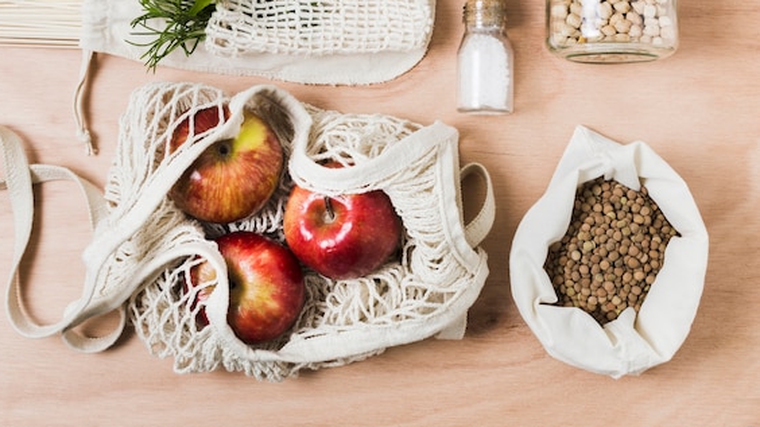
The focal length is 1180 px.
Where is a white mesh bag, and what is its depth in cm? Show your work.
Pixel: (182, 241)
Edge pixels: (20, 233), (485, 233)
Size in the image = 485 − 20 = 465 px
Physical size ≈ 29.9 cm
Depth = focal length × physical size ÷ size in the image = 1180 × 29.9 ÷ 465 = 75.9 cm
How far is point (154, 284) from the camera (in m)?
0.77
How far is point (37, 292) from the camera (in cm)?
79.8
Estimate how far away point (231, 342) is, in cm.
74.1
